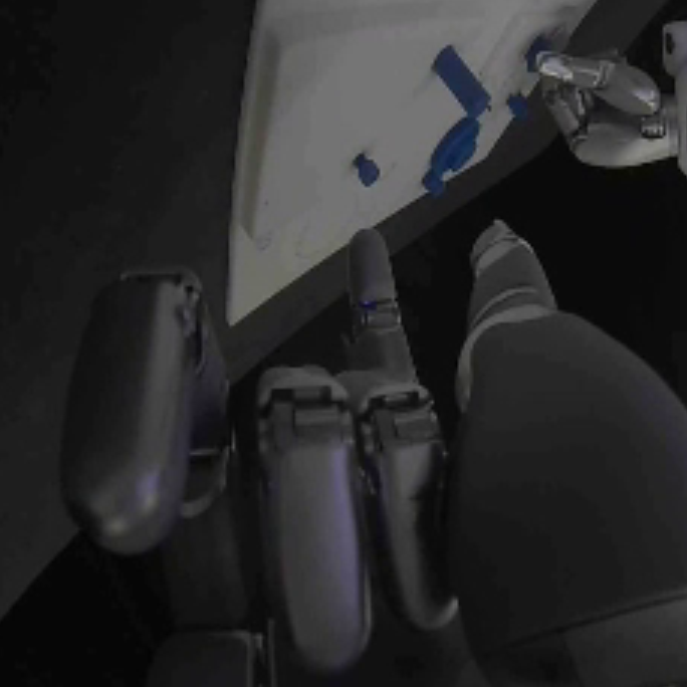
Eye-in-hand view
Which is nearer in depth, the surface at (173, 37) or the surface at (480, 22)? the surface at (173, 37)
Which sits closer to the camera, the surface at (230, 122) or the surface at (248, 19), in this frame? the surface at (248, 19)
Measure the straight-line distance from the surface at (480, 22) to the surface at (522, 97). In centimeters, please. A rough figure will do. 20 centimeters
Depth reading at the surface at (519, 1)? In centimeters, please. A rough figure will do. 23 centimeters
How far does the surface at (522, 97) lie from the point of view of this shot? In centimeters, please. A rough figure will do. 38 centimeters
